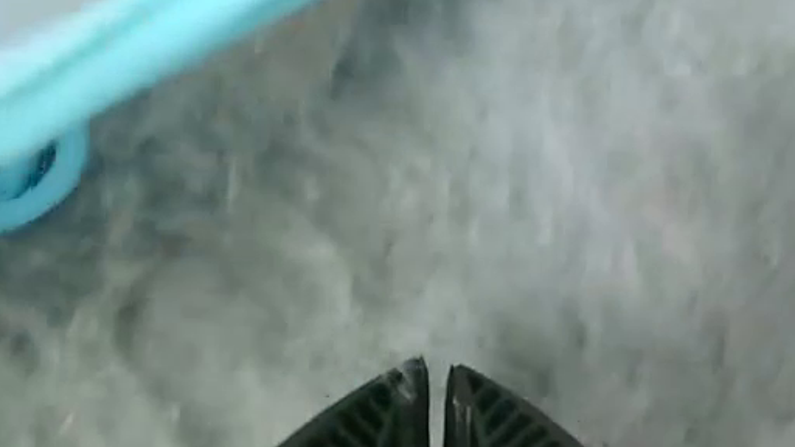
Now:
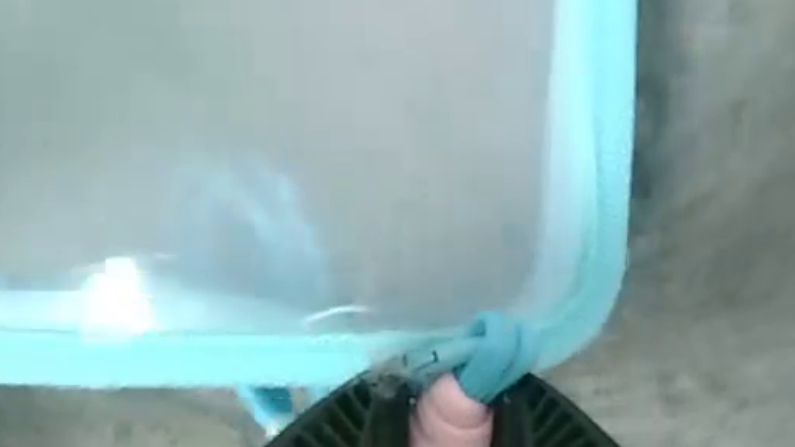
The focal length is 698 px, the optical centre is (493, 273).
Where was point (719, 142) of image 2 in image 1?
[620, 368]
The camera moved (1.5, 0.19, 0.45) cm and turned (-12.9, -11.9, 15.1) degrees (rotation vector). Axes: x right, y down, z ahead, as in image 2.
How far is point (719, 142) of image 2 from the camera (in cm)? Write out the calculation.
In image 1: (620, 368)
Lens distortion: small
Corrected for the turn = (620, 368) rotated by (12.9, 11.9, -15.1) degrees = (778, 154)
Parallax in x = 778 − 719 = 59 px
Pixels from centre = 778 − 493 = 285 px
Depth = (focal length × move right − pixels from centre × move ahead) ÷ parallax = (698 × 1.5 − 285 × 0.45) ÷ 59 = (1047 − 128.25) ÷ 59 = 918.75 ÷ 59 = 15.6 cm
